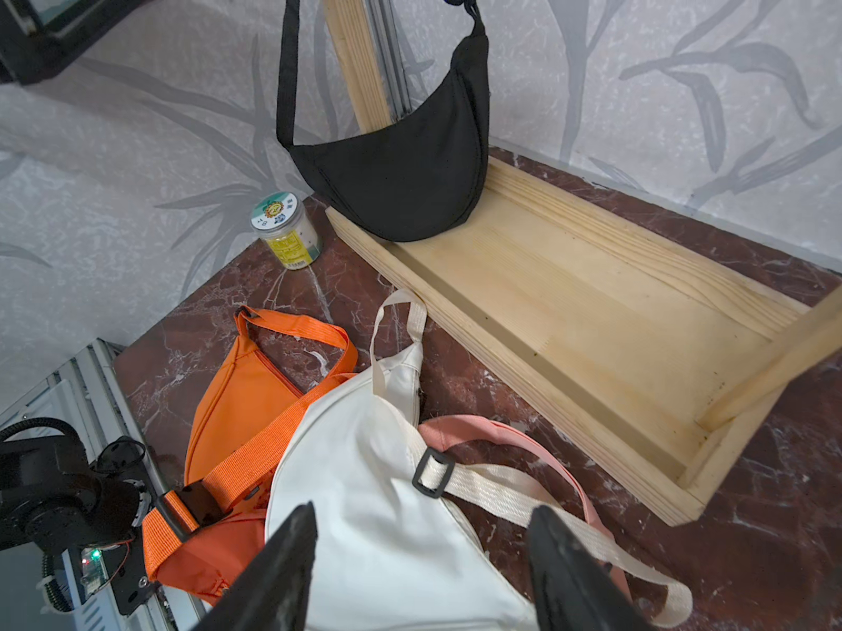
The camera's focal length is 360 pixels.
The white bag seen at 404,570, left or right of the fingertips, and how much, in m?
Left by 0.012 metres
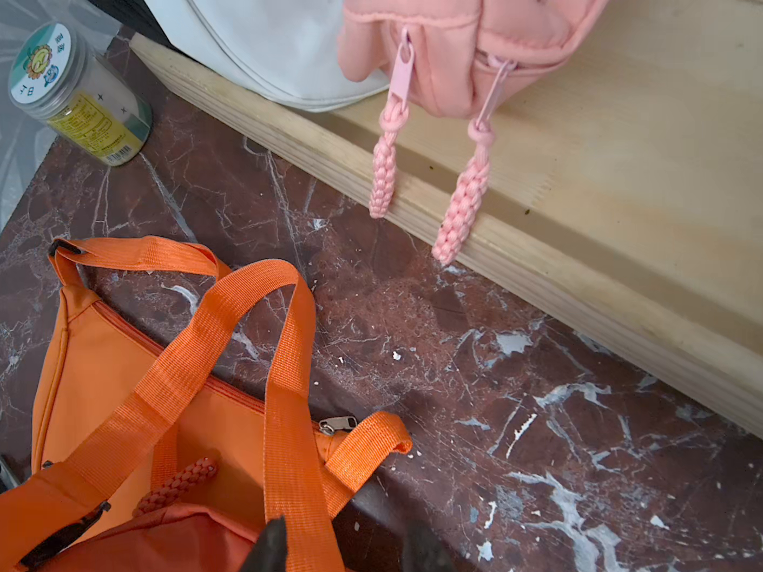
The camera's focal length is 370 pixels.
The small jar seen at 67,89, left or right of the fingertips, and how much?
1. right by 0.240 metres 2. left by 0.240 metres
2.
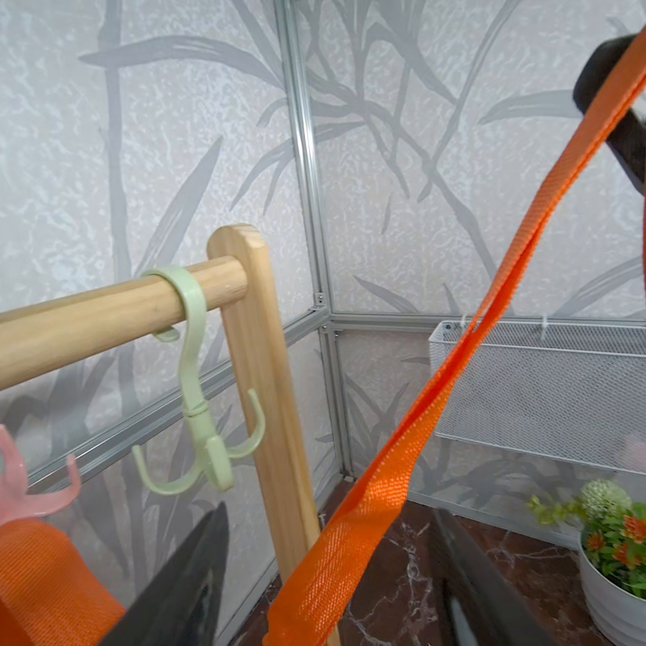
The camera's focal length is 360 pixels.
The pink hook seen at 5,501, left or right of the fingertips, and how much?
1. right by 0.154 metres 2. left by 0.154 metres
2.
